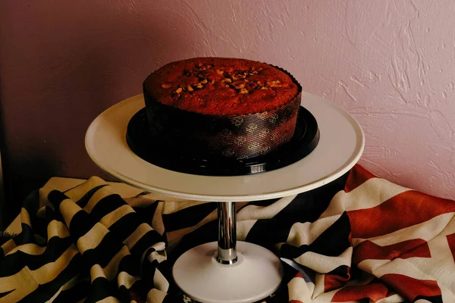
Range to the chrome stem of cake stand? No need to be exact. Around 110 cm
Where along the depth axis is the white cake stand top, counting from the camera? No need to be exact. Around 93 cm
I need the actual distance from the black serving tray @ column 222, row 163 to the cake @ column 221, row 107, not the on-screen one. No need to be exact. Around 6 cm
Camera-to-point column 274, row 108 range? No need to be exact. Around 96 cm
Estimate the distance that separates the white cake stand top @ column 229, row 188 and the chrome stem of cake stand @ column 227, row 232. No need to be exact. Around 18 cm
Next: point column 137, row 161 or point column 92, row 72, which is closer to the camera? Point column 137, row 161
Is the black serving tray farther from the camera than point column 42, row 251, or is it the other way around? Point column 42, row 251
